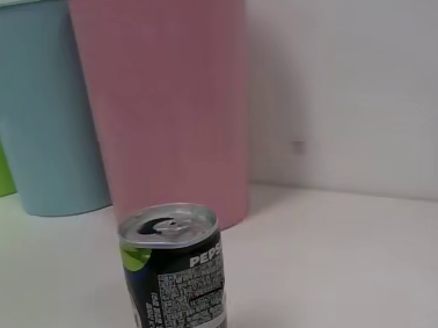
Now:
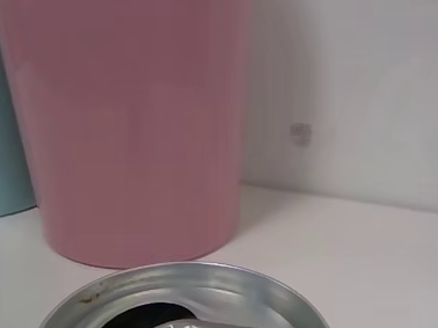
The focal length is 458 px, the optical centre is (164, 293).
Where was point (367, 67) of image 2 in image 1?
[336, 97]
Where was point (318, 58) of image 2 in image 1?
[302, 92]
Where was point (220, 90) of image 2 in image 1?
[224, 122]
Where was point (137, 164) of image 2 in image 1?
[172, 170]
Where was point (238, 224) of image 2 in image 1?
[247, 210]
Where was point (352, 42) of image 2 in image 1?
[324, 81]
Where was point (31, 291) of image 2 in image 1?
[108, 253]
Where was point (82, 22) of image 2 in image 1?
[138, 90]
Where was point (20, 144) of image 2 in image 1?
[99, 162]
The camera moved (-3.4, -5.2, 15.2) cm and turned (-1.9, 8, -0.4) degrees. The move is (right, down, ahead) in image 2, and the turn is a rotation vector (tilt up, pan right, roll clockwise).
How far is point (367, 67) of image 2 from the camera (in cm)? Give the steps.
Same point in image 1: (336, 97)
Lens distortion: small
Corrected for the turn = (336, 97) rotated by (1.9, -8, 0.4) degrees = (269, 88)
Parallax in x = 269 − 367 = -98 px
Pixels from centre = 269 − 164 = 105 px
Depth = (focal length × move right − pixels from centre × move ahead) ÷ parallax = (458 × (-3.4) − 105 × 15.2) ÷ (-98) = (-1557.2 − 1596) ÷ (-98) = -3153.2 ÷ (-98) = 32.2 cm
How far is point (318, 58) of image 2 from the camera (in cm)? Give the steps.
Same point in image 1: (302, 92)
Lens distortion: small
Corrected for the turn = (302, 92) rotated by (1.9, -8, 0.4) degrees = (238, 81)
Parallax in x = 238 − 318 = -80 px
Pixels from centre = 238 − 164 = 74 px
Depth = (focal length × move right − pixels from centre × move ahead) ÷ parallax = (458 × (-3.4) − 74 × 15.2) ÷ (-80) = (-1557.2 − 1124.8) ÷ (-80) = -2682 ÷ (-80) = 33.5 cm
